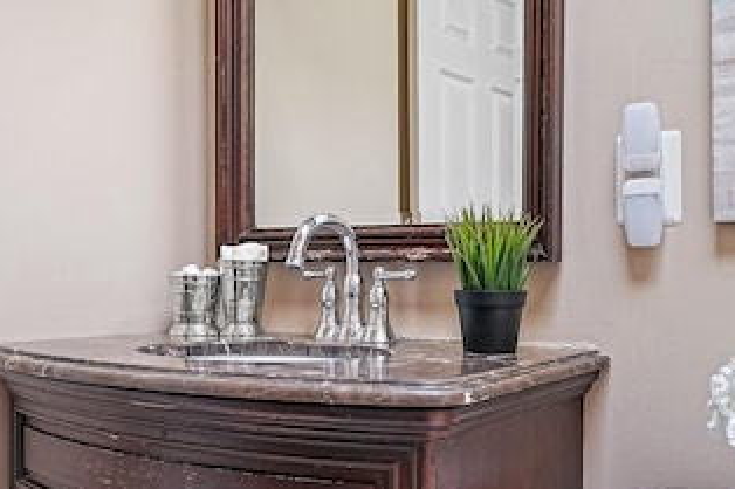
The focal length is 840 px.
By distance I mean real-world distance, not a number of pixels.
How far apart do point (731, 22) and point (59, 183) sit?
3.40 ft

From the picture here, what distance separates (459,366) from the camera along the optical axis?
0.98 m

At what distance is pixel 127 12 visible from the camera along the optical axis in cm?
153

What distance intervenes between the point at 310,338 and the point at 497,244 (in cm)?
46

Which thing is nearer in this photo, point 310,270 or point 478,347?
point 478,347

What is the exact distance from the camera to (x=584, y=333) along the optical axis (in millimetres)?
1166

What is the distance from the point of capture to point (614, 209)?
116 centimetres

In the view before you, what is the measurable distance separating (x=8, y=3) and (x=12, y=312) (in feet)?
1.53

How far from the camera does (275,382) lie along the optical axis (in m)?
0.85

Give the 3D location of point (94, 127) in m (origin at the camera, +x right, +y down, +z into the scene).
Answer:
(-0.45, -0.19, 1.47)

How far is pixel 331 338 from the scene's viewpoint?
1346 millimetres

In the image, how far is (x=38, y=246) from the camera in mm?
1383

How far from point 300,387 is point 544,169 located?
0.55m

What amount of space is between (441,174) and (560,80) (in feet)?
0.80

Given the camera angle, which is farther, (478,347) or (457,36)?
(457,36)

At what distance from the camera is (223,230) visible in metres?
1.58

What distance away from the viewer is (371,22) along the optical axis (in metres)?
1.46

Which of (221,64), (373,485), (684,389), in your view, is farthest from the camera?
(221,64)

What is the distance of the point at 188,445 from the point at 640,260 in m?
0.64

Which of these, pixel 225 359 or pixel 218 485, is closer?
pixel 218 485

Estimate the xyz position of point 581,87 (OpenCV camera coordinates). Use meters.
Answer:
(0.31, -0.22, 1.20)

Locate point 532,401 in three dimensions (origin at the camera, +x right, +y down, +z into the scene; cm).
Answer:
(20, 19, 97)

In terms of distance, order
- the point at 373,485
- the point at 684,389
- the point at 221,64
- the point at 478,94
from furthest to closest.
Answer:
the point at 221,64 > the point at 478,94 > the point at 684,389 > the point at 373,485
